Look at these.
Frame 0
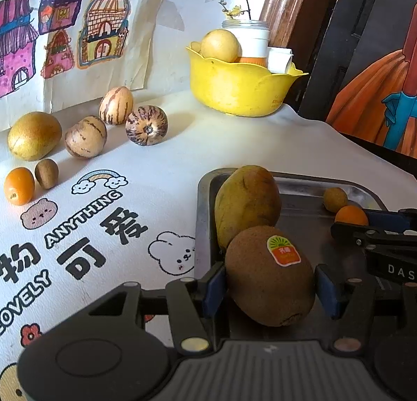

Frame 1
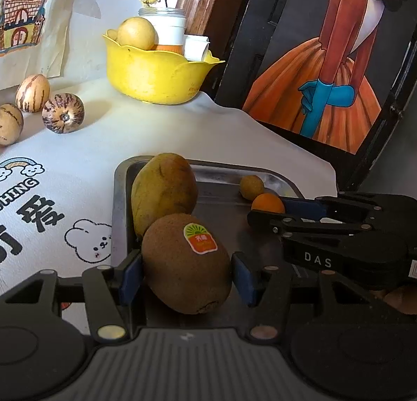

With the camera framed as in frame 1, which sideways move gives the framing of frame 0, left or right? left
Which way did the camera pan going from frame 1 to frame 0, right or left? left
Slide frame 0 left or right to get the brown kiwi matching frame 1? left
